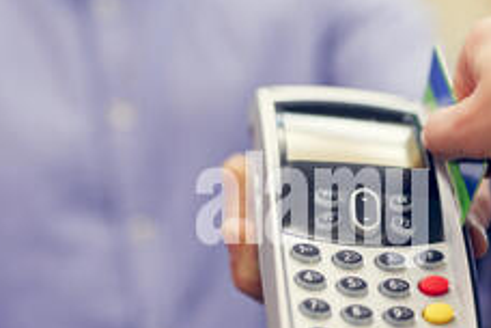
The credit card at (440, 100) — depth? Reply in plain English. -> The depth at the credit card at (440, 100) is 599 mm.
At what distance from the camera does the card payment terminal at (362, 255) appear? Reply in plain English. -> The card payment terminal at (362, 255) lies at roughly 592 mm from the camera.
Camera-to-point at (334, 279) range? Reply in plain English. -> Measured from the camera, the point at (334, 279) is 580 mm away.
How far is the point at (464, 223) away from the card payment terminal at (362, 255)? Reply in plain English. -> The distance separating the point at (464, 223) and the card payment terminal at (362, 255) is roughly 48 mm.
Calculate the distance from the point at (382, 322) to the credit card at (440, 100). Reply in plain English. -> The segment joining the point at (382, 322) and the credit card at (440, 100) has a length of 108 mm.
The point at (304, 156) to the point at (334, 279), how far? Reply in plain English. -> Going straight from the point at (304, 156) to the point at (334, 279) covers 63 mm.
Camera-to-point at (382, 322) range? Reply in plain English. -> The camera sees the point at (382, 322) at a depth of 572 mm.
